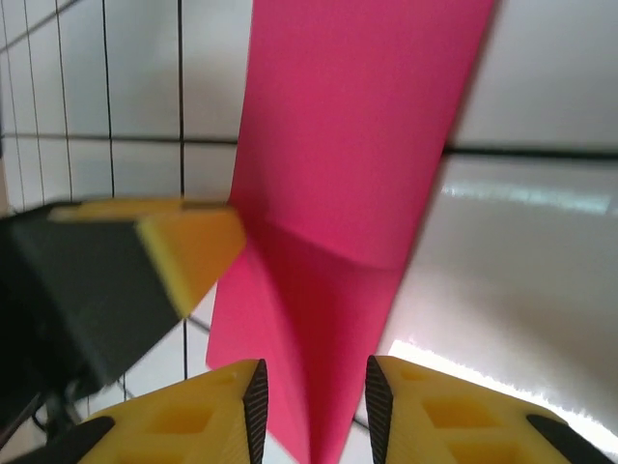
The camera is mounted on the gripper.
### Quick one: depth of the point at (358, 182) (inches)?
5.1

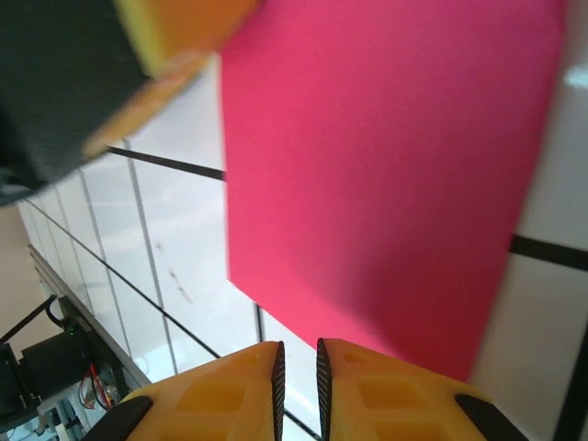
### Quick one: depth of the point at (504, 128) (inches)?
2.6

